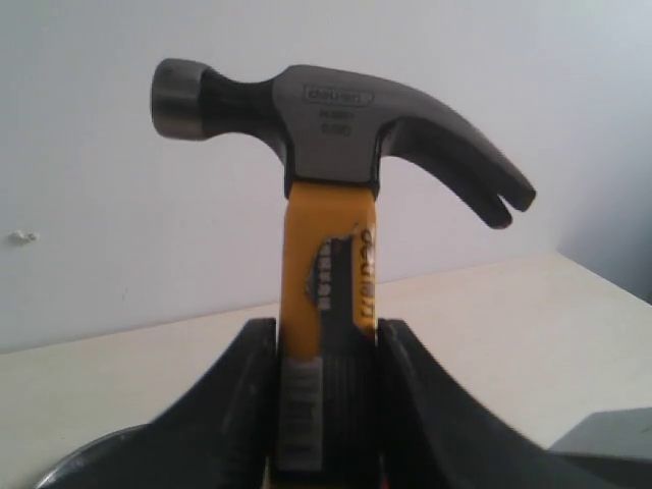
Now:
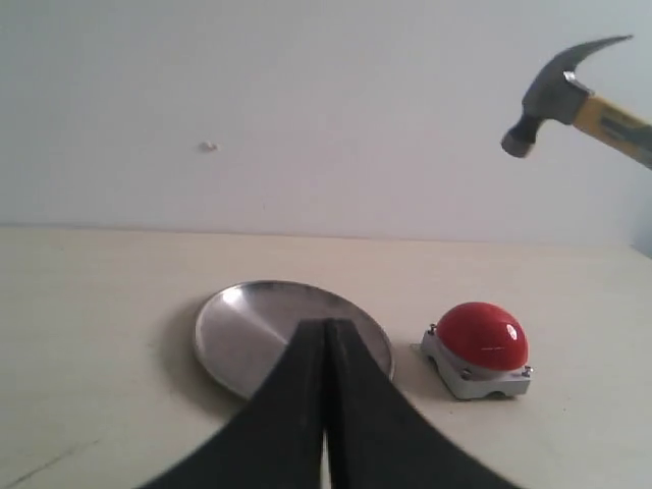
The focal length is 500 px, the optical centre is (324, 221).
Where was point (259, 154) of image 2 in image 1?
[102, 235]
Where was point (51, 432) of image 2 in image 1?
out of view
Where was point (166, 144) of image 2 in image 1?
out of view
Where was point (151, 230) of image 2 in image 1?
out of view
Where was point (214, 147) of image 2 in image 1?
[31, 237]
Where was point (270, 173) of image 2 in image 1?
[124, 255]
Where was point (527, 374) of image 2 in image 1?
out of view
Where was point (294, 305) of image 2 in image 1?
hidden
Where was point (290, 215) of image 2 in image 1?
[162, 299]
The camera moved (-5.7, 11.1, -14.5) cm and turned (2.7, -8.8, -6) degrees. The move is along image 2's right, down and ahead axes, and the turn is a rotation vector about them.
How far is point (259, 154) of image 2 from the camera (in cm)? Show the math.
In image 1: (102, 235)
Lens distortion: small
Without the rotation = (102, 235) rotated by (-2.7, 8.8, 6) degrees = (187, 239)
Disparity in y = 239 - 154 = 85 px
Pixels from centre = 239 - 221 = 18 px
Depth = (focal length · move down - pixels from centre · move ahead) / disparity = (500 · 11.1 - 18 · (-14.5)) / 85 = (5550 - (-261)) / 85 = 5811 / 85 = 68.4 cm
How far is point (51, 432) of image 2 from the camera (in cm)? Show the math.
In image 1: out of view, so can't triangulate
Estimated depth ≈ 36.1 cm
